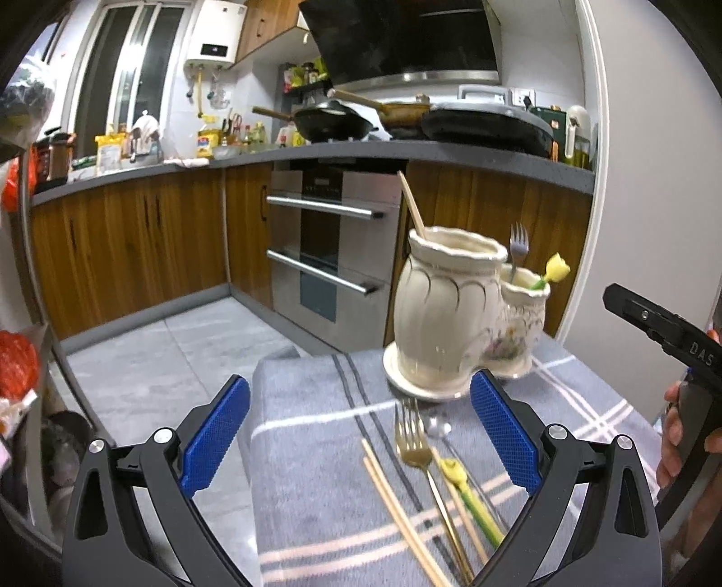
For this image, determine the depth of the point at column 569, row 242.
0.426 metres.
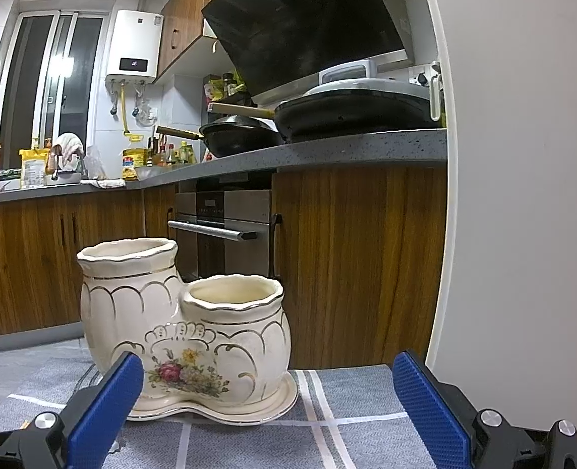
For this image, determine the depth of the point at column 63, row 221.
1.212 metres.
